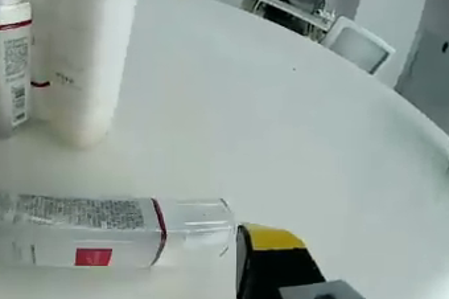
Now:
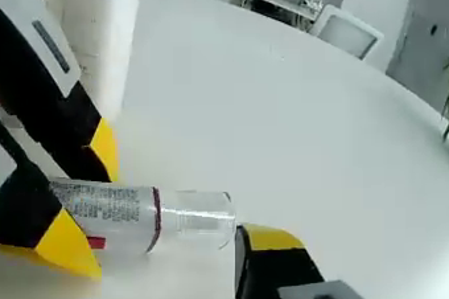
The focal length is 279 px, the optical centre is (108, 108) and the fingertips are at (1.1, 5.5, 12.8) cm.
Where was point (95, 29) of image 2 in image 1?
[86, 38]
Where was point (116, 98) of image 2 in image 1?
[108, 116]
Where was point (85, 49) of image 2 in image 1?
[73, 61]
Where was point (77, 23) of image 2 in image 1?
[66, 30]
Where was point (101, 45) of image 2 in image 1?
[92, 56]
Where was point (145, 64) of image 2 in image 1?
[148, 72]
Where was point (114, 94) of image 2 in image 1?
[105, 112]
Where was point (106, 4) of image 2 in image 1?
[98, 10]
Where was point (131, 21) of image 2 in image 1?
[126, 29]
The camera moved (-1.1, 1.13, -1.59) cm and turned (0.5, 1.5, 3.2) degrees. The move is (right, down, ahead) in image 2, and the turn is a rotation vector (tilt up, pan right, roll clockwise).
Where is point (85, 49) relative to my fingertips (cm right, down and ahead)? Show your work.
In image 1: (73, 61)
Lens distortion: small
With the camera's turn undone = (73, 61) rotated by (-0.5, -1.5, -3.2) degrees = (63, 66)
Parallax in x = 63 − 85 = -22 px
Pixels from centre = 63 − 108 = -45 px
Depth = (focal length × move right − pixels from centre × move ahead) ÷ parallax = (279 × (-1.1) − (-45) × (-1.59)) ÷ (-22) = (-306.9 − 71.55) ÷ (-22) = -378.45 ÷ (-22) = 17.2 cm
Right of the camera = (x − centre x) × depth ÷ focal length = (85 − 108) × 17.2 ÷ 279 = -1.4 cm
Down from the camera = (y − centre y) × depth ÷ focal length = (49 − 108) × 17.2 ÷ 279 = -3.6 cm
Offset = (right, down, depth) − fingertips = (-1.4, -3.6, 17.2) − (1.1, 5.5, 12.8) = (-2.5, -9.1, 4.4) cm
If I closed now, would that point be between the fingertips? no
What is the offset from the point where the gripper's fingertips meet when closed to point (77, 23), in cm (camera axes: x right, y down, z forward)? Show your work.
In image 1: (66, 30)
Lens distortion: small
With the camera's turn undone = (66, 30) rotated by (-0.5, -1.5, -3.2) degrees = (54, 35)
Parallax in x = 54 − 77 = -23 px
Pixels from centre = 54 − 108 = -54 px
Depth = (focal length × move right − pixels from centre × move ahead) ÷ parallax = (279 × (-1.1) − (-54) × (-1.59)) ÷ (-23) = (-306.9 − 85.86) ÷ (-23) = -392.76 ÷ (-23) = 17.1 cm
Right of the camera ≈ -2.0 cm
Down from the camera ≈ -5.4 cm
Offset = (right, down, depth) − fingertips = (-2.0, -5.4, 17.1) − (1.1, 5.5, 12.8) = (-3.1, -10.9, 4.3) cm
If I closed now, would that point be between the fingertips? no
